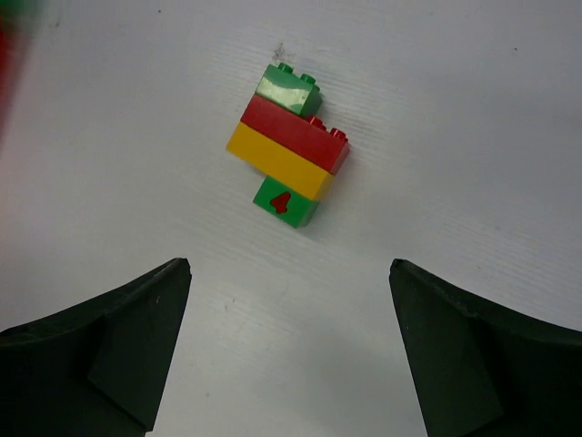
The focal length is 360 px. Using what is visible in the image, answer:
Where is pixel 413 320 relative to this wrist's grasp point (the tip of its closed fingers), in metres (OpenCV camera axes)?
(0.042, 0.014, -0.028)

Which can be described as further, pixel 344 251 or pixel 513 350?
pixel 344 251

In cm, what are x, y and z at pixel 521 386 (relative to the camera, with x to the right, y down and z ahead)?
(4.2, 3.1, 6.4)

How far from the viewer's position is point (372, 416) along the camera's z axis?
23.2 cm

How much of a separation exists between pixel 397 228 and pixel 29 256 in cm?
29.8

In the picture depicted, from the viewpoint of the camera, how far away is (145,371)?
0.350ft

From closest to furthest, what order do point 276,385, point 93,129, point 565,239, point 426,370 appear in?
point 426,370 → point 565,239 → point 276,385 → point 93,129

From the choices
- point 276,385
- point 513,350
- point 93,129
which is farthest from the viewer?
point 93,129

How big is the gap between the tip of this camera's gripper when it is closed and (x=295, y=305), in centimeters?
10.2

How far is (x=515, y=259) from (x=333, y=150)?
0.125 m

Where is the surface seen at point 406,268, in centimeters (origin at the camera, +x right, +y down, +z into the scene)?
(4.3, 1.9, 13.0)

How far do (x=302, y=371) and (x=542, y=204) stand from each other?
18.2 cm

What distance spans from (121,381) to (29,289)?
273mm

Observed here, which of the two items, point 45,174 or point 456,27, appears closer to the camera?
point 456,27

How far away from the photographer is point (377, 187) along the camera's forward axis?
0.747ft

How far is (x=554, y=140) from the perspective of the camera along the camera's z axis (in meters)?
0.203

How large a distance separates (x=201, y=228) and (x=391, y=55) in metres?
0.171

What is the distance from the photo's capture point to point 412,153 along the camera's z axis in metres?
0.222

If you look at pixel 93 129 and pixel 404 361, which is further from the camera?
pixel 93 129

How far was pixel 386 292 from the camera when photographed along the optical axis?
0.749 ft

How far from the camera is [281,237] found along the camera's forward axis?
24.4cm

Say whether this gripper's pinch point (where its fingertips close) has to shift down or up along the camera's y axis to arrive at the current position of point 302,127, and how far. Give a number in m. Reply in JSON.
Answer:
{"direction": "up", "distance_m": 0.073}

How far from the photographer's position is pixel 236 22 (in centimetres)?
24.8

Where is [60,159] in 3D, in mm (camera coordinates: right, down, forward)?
(-185, -46, 288)

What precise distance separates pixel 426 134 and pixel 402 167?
0.025 metres

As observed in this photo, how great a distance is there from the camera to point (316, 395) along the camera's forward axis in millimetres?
241

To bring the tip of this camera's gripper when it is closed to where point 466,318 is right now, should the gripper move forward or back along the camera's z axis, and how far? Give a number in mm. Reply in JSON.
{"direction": "back", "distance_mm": 65}
